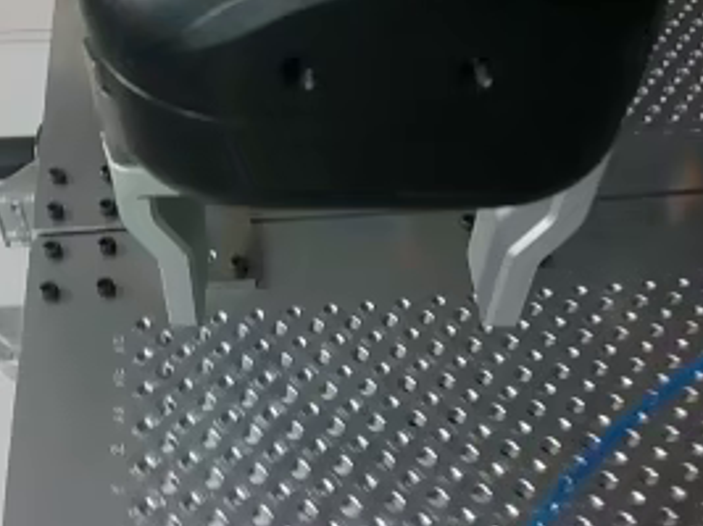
The spot at pixel 635,411 is at a depth of 41 centimetres.
Between the spot at pixel 383,298 and the spot at pixel 143,403, the more distant from the lens is the spot at pixel 383,298.
The extra depth of the spot at pixel 14,17 over the spot at pixel 214,479 is 119 centimetres.
From where the picture was taken, the spot at pixel 680,440 is about 40 centimetres away.
The camera sees the spot at pixel 159,343 at a depth of 41 centimetres.
